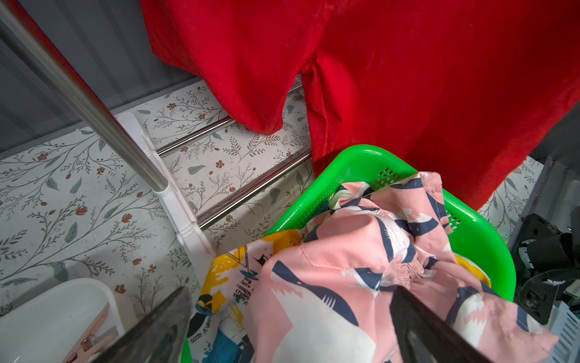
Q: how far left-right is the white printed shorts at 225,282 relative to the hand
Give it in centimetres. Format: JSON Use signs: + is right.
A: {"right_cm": -5.8}
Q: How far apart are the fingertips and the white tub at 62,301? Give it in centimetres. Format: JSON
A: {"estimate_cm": 30.9}
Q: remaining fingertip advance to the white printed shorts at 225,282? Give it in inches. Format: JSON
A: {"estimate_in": 2.5}
